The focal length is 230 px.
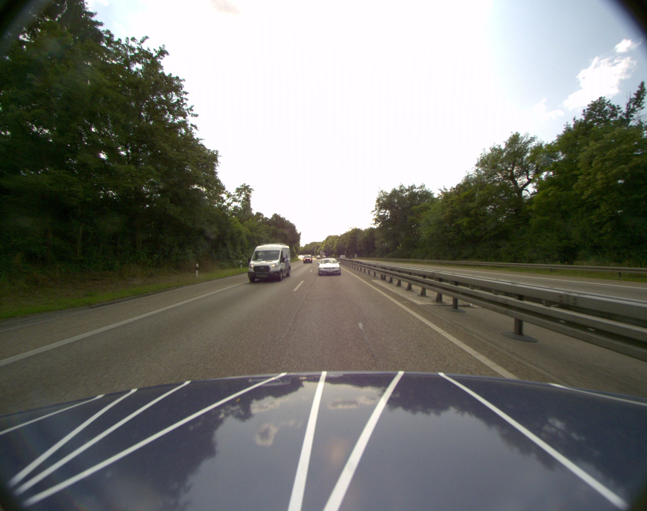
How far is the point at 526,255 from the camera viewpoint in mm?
22342

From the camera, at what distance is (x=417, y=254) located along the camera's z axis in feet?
155

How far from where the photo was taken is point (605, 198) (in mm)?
14871

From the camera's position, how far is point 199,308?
778 centimetres

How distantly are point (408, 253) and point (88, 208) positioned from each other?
166 ft

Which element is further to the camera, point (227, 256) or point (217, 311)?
point (227, 256)

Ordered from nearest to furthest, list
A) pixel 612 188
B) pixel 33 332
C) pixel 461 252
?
pixel 33 332, pixel 612 188, pixel 461 252

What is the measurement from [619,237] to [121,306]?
2802 cm

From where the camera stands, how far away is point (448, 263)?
1243 inches

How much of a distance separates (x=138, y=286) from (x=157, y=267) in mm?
4358

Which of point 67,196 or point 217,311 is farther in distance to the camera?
point 67,196

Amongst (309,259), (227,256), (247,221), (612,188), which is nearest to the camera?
(612,188)

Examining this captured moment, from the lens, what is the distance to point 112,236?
1328 centimetres

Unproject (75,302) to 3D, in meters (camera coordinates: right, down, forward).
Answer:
(-9.22, 1.64, 8.41)

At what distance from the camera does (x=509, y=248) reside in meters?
24.4

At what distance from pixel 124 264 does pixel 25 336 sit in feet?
32.9

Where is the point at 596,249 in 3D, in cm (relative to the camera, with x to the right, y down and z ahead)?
(2190, -68, 1832)

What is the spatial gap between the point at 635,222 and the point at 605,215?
5.00 feet

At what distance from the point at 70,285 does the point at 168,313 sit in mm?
6707

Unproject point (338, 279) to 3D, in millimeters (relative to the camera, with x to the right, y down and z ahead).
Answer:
(916, 1486, 15585)

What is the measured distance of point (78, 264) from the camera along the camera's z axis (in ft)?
36.5

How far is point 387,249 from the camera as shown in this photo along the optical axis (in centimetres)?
7004

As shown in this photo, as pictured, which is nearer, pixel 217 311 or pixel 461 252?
pixel 217 311
